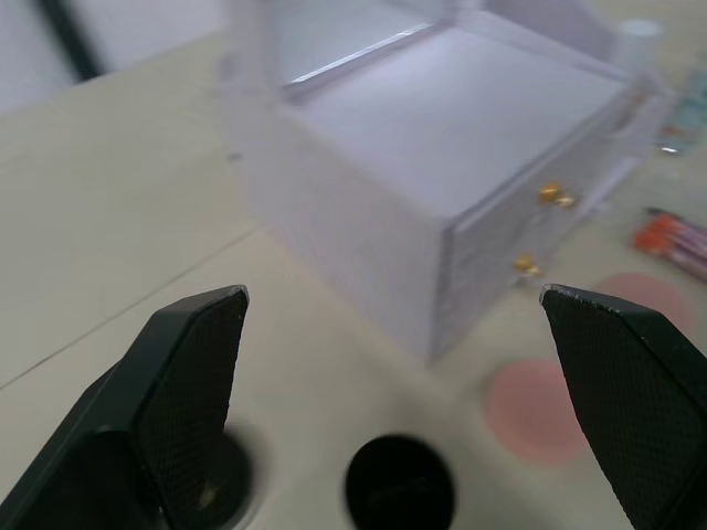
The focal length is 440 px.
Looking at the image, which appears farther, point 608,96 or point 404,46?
point 404,46

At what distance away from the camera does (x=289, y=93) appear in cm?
24.2

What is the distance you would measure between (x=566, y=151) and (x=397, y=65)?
4.50 inches

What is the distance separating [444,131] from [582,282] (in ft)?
0.509

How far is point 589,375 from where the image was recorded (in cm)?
8.2

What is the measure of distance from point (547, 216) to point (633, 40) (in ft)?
0.459

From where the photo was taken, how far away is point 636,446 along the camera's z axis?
68mm

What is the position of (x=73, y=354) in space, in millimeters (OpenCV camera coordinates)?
(-182, 61, 281)

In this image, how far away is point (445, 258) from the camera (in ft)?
0.599

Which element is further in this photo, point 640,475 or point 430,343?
point 430,343

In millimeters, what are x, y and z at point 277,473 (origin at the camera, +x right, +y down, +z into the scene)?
(-38, 109, 223)

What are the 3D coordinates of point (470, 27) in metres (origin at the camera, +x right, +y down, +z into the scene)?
(0.079, -0.156, 0.286)

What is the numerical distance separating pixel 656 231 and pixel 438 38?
206mm

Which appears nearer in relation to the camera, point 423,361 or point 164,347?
point 164,347

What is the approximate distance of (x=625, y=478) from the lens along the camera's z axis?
2.77 inches

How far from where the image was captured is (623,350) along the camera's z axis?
0.072 meters

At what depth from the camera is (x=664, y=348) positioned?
0.216 feet

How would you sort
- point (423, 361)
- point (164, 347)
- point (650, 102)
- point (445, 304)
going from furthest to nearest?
1. point (650, 102)
2. point (423, 361)
3. point (445, 304)
4. point (164, 347)

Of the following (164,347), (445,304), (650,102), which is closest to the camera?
(164,347)

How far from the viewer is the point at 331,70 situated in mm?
251

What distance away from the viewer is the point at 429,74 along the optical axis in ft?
0.839

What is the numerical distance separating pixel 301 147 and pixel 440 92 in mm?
86

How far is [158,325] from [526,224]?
20.2 cm
